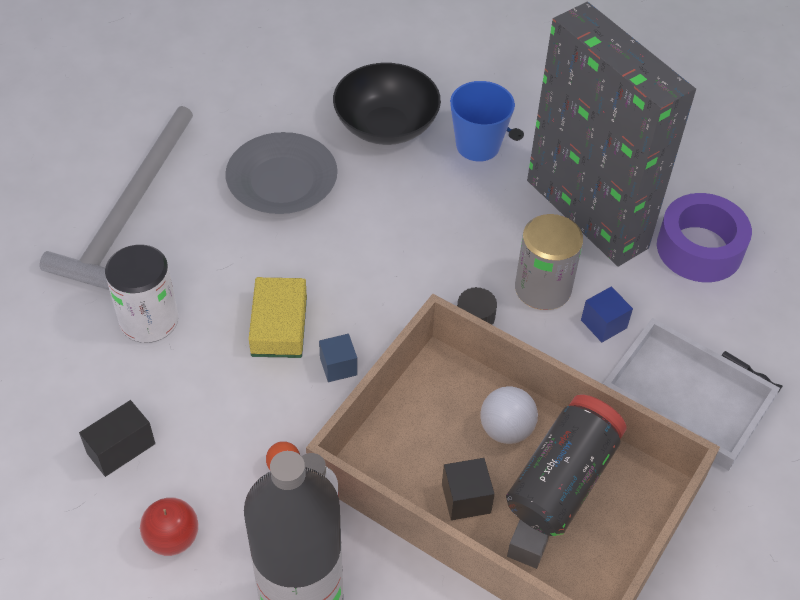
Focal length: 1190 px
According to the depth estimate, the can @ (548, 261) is 4.7 ft from the camera.
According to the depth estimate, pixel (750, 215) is 5.3 ft from the camera.
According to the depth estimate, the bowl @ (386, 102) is 5.7 ft from the camera.
